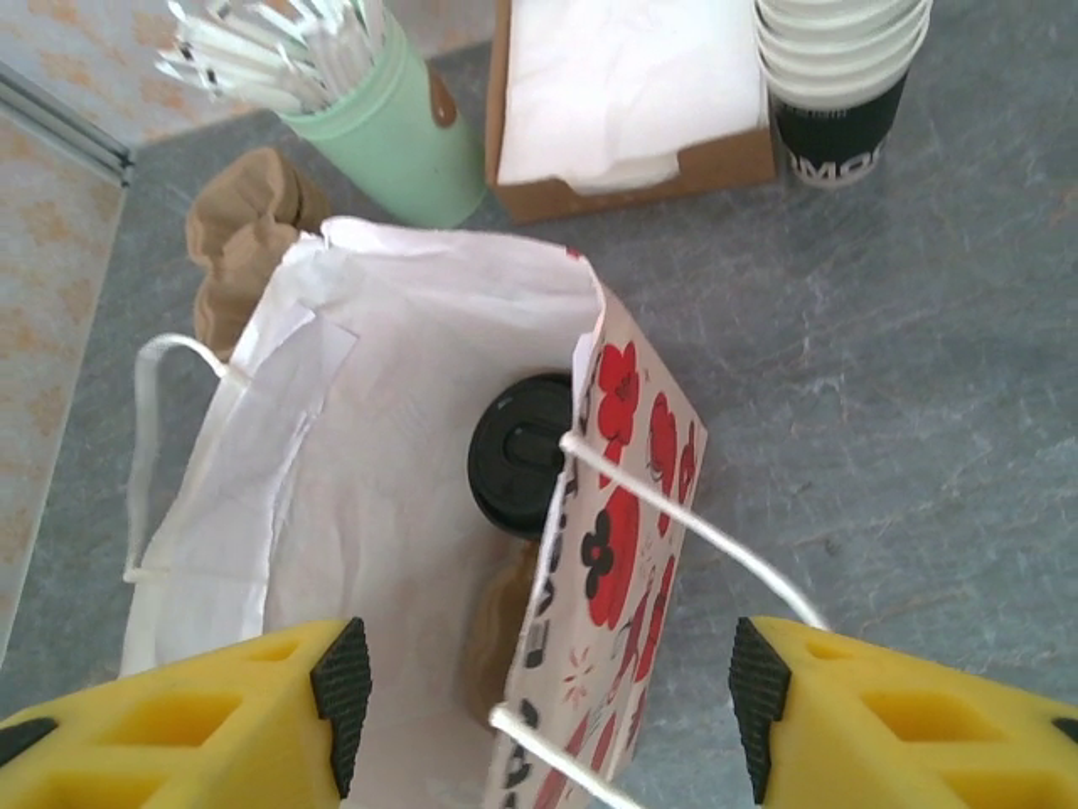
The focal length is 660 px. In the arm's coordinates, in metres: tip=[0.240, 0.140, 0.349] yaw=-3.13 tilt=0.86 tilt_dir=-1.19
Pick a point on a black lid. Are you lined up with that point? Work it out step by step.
Black lid: at (514, 455)
Going straight down, the gripper lands at: (772, 628)
Error right in the picture ~ -0.106 m
Error up in the picture ~ 0.085 m
Picture right, in the arm's axes = (cos(yaw), sin(yaw)) = (cos(-3.13), sin(-3.13)) = (-1.000, -0.012)
Picture up, in the arm's axes = (-sin(yaw), cos(yaw)) = (0.012, -1.000)
Move = error right * picture right + error up * picture up = -0.106 * (-1.000, -0.012) + 0.085 * (0.012, -1.000) = (0.107, -0.084) m
Target = tip + move = (0.240, 0.140) + (0.107, -0.084) = (0.347, 0.056) m
Length of the move = sqrt(0.107**2 + (-0.084)**2) = 0.136 m
Lined up (within 0.02 m)? 0.136 >= 0.02, so no
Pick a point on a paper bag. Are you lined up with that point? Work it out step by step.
Paper bag: at (324, 504)
Going straight down, the gripper lands at: (772, 628)
Error right in the picture ~ -0.172 m
Error up in the picture ~ 0.056 m
Picture right, in the arm's axes = (cos(yaw), sin(yaw)) = (cos(-3.13), sin(-3.13)) = (-1.000, -0.012)
Picture up, in the arm's axes = (-sin(yaw), cos(yaw)) = (0.012, -1.000)
Move = error right * picture right + error up * picture up = -0.172 * (-1.000, -0.012) + 0.056 * (0.012, -1.000) = (0.173, -0.054) m
Target = tip + move = (0.240, 0.140) + (0.173, -0.054) = (0.413, 0.086) m
Length of the move = sqrt(0.173**2 + (-0.054)**2) = 0.181 m
Lined up (within 0.02 m)? 0.181 >= 0.02, so no
